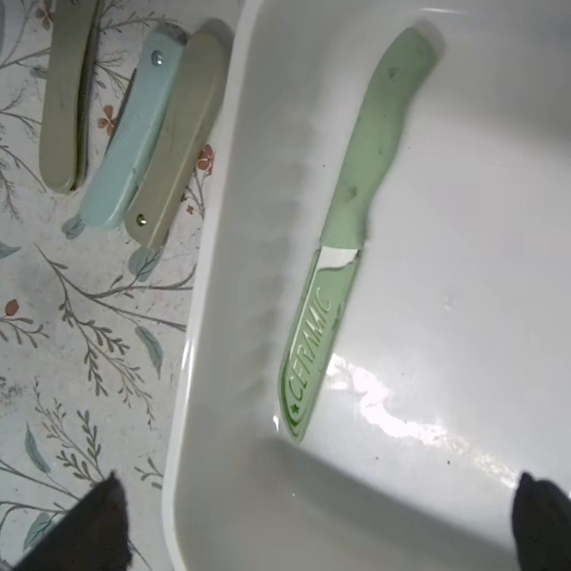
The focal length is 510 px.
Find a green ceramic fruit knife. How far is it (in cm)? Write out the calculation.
Pixel: (410, 57)
Edges: (281, 413), (417, 31)
Size in the image = √((417 - 281)² + (413 - 31)²) = 405 px
Physical size ≈ 16.5 cm
Depth = focal length × physical size / size in the image = 510 × 16.5 / 405 = 20.8 cm
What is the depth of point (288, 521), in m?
0.216
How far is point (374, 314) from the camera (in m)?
0.220
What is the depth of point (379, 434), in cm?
22.4
